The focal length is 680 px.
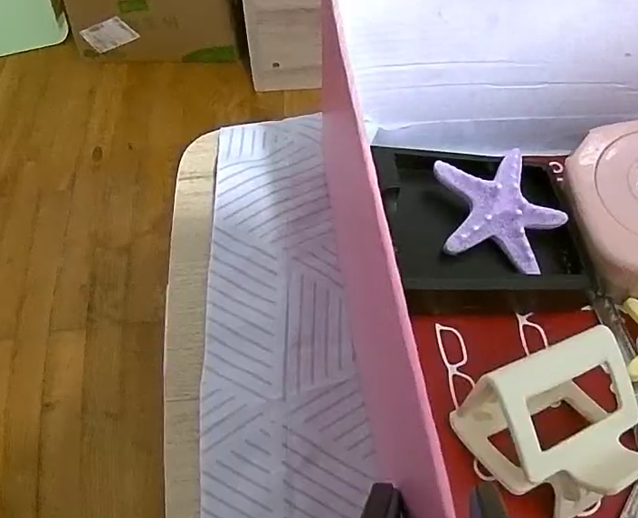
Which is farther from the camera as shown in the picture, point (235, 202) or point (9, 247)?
point (9, 247)

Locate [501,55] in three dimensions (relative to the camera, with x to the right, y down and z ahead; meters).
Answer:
(0.066, -0.078, 0.240)

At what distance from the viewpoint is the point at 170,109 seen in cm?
127.5

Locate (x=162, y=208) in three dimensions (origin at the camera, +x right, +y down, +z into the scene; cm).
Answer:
(-27.2, -9.1, 115.0)

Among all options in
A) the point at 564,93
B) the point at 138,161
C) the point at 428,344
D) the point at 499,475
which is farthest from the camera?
the point at 138,161

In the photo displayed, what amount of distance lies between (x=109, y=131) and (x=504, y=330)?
116.6cm

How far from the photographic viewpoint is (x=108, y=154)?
1.23m

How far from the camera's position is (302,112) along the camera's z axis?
4.156ft

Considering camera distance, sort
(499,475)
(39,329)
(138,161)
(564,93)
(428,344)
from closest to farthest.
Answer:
(499,475) → (428,344) → (564,93) → (39,329) → (138,161)

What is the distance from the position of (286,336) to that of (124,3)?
46.23 inches

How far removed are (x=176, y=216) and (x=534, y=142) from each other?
15.4cm

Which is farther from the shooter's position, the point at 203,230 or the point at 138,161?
the point at 138,161

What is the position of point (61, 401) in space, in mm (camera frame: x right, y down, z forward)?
(-405, 206, 975)

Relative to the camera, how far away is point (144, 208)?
1154mm

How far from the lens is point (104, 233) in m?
1.13

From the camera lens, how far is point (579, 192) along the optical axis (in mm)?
237

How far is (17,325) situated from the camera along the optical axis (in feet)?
3.44

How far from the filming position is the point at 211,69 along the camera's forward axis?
4.365 ft

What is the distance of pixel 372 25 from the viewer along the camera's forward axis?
0.736 ft

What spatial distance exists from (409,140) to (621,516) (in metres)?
0.16

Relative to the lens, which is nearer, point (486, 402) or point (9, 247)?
point (486, 402)

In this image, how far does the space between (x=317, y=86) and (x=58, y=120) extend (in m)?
0.53

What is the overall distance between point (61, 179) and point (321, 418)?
1.12 meters
